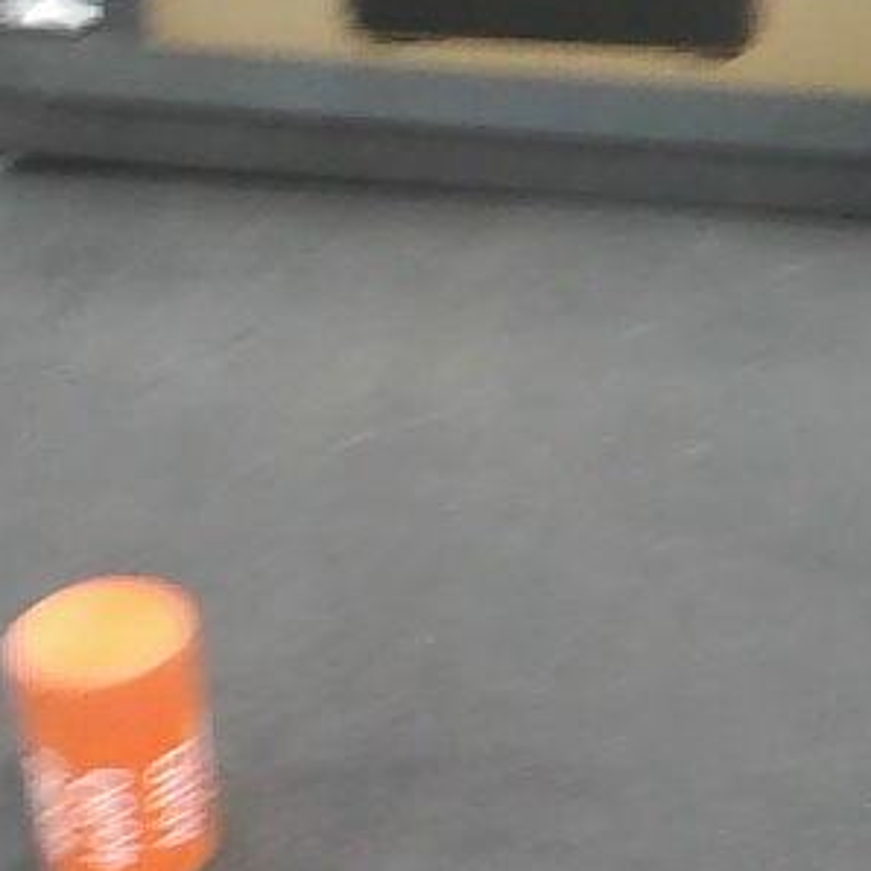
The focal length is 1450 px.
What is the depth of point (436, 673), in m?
0.490
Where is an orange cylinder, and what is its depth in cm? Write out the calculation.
Location: (100, 659)
Edges: (24, 758), (208, 724)
Size in pixels = sqrt((208 - 24)^2 + (758 - 724)^2) = 187 px
Physical size ≈ 4.8 cm
Distance from the camera = focal length * physical size / size in pixels = 1450 * 4.8 / 187 = 37.2 cm
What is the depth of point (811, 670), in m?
0.500
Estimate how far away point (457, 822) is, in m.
0.432
